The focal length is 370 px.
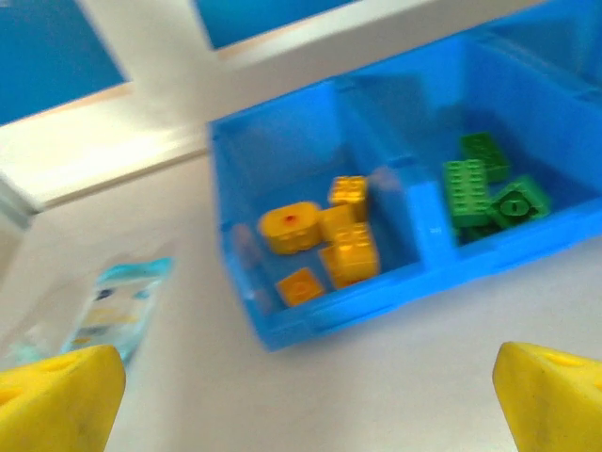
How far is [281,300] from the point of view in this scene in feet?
1.130

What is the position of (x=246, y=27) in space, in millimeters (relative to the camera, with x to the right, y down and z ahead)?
(-73, -266, 494)

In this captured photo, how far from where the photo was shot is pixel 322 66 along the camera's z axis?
550 mm

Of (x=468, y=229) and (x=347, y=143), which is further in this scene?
(x=347, y=143)

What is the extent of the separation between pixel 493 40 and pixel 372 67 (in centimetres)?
12.2

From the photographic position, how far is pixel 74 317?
0.416 meters

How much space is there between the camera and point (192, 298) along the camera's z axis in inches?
15.52

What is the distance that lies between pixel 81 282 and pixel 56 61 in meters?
0.289

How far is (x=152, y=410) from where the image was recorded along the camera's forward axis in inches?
12.66

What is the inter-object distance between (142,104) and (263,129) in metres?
0.241

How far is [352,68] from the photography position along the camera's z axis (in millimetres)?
559

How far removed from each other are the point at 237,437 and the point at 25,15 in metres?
0.525

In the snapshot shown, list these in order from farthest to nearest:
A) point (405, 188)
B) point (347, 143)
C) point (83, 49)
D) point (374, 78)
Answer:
point (83, 49) → point (347, 143) → point (374, 78) → point (405, 188)

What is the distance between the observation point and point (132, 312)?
0.387 m

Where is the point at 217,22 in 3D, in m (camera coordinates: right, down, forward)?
(-0.110, -0.267, 0.482)

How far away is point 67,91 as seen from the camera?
50.4 centimetres

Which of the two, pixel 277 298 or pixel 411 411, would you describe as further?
pixel 277 298

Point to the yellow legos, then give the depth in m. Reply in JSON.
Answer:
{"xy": [350, 253], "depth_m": 0.319}
